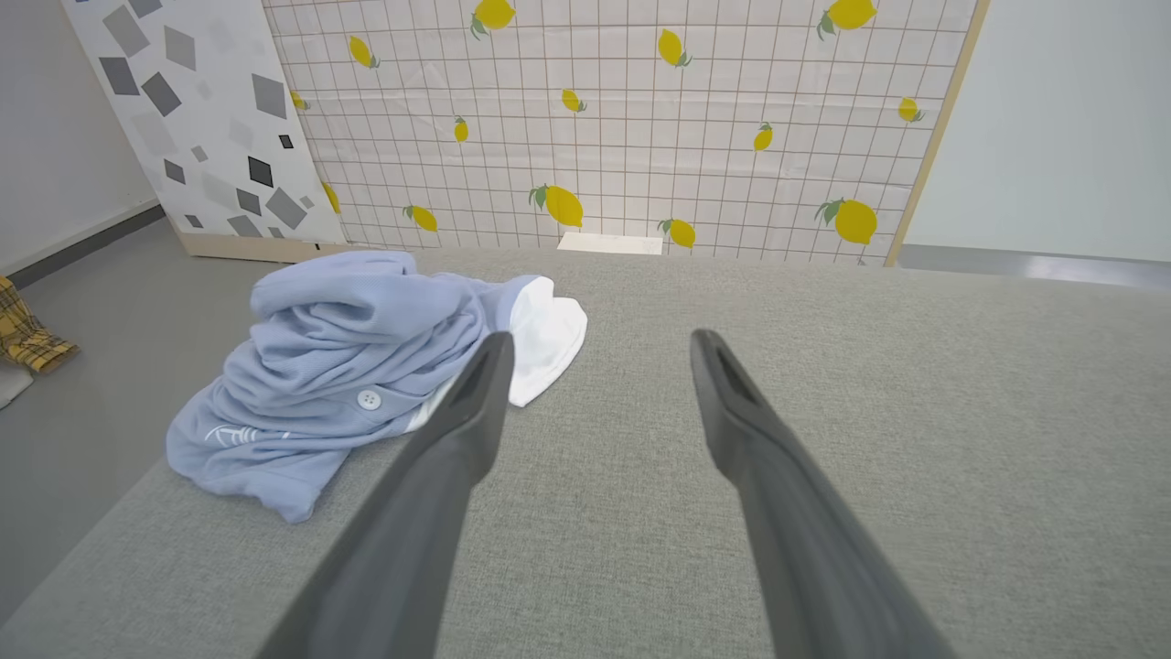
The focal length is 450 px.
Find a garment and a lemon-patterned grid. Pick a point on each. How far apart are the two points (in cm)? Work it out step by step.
Garment: at (371, 330), depth ~ 21.2 cm
Lemon-patterned grid: at (486, 102), depth ~ 85.5 cm
Offset in the image plane ~ 42.3 cm
Depth offset = 85.5 - 21.2 = 64.3 cm
Distance = sqrt(offset in the image plane**2 + depth offset**2) = sqrt(42.3**2 + 64.3**2) = 77.0 cm
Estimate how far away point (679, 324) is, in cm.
34.1
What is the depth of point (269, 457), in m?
0.231
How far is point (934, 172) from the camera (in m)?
0.951
